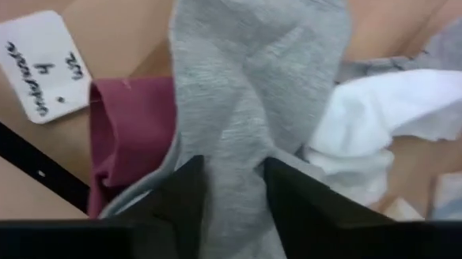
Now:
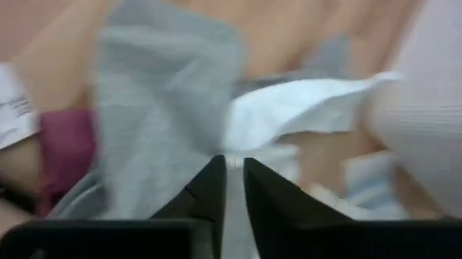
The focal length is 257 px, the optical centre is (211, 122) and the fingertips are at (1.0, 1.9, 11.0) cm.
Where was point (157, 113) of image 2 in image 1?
[244, 95]
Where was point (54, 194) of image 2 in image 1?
[108, 189]
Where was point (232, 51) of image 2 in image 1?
[340, 22]
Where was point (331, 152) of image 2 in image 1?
[426, 162]
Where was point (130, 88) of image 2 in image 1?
[213, 57]
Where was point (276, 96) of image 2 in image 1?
[393, 88]
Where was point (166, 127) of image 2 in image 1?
[251, 115]
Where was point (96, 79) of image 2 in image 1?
[173, 42]
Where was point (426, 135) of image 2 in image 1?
out of view
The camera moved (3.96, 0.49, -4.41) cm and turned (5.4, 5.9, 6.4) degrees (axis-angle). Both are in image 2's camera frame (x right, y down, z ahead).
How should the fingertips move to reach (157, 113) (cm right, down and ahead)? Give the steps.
Same point in image 1: (244, 95)
Lens distortion: small
Corrected for the turn = (244, 95) rotated by (-5.4, -5.9, -6.4) degrees = (215, 117)
Disparity in x = 215 − 157 = 58 px
Pixels from centre = 215 − 211 = 4 px
Depth = (focal length × move right − pixels from centre × move ahead) / disparity = (257 × 3.96 − 4 × (-4.41)) / 58 = (1017.72 − (-17.64)) / 58 = 1035.36 / 58 = 17.9 cm
Right of the camera = (x − centre x) × depth / focal length = (157 − 211) × 17.9 / 257 = -3.8 cm
Down from the camera = (y − centre y) × depth / focal length = (113 − 122) × 17.9 / 257 = -0.6 cm
Offset = (right, down, depth) − fingertips = (-3.8, -0.6, 17.9) − (1.0, 1.9, 11.0) = (-4.8, -2.5, 6.9) cm
Is that point where the fingertips would close? no
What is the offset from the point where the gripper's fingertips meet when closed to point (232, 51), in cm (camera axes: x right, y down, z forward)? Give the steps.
Same point in image 1: (340, 22)
Lens distortion: small
Corrected for the turn = (340, 22) rotated by (-5.4, -5.9, -6.4) degrees = (295, 41)
Disparity in x = 295 − 232 = 63 px
Pixels from centre = 295 − 211 = 84 px
Depth = (focal length × move right − pixels from centre × move ahead) / disparity = (257 × 3.96 − 84 × (-4.41)) / 63 = (1017.72 − (-370.44)) / 63 = 1388.16 / 63 = 22.0 cm
Right of the camera = (x − centre x) × depth / focal length = (232 − 211) × 22.0 / 257 = 1.8 cm
Down from the camera = (y − centre y) × depth / focal length = (51 − 122) × 22.0 / 257 = -6.1 cm
Offset = (right, down, depth) − fingertips = (1.8, -6.1, 22.0) − (1.0, 1.9, 11.0) = (0.8, -8.0, 11.0) cm
Is that point where the fingertips would close? no
